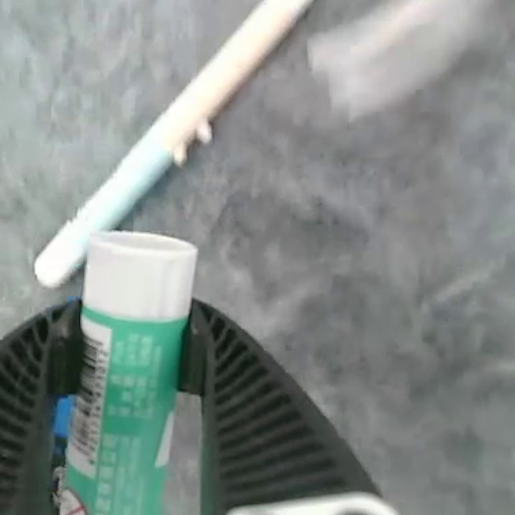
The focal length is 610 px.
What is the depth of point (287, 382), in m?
0.11
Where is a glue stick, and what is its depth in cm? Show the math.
Location: (125, 368)
Opposite edges: (81, 386), (175, 398)
Apparent span = √((175 - 81)² + (398 - 386)²) = 95 px
Physical span ≈ 1.9 cm
Distance from the camera = focal length × physical span / apparent span = 610 × 1.9 / 95 = 12.2 cm
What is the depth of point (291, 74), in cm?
23.6
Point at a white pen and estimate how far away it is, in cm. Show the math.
Location: (184, 118)
Opposite edges: (162, 112), (194, 141)
Apparent span = √((194 - 162)² + (141 - 112)²) = 43 px
Physical span ≈ 1.6 cm
Distance from the camera = focal length × physical span / apparent span = 610 × 1.6 / 43 = 22.7 cm
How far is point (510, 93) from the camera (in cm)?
23.2
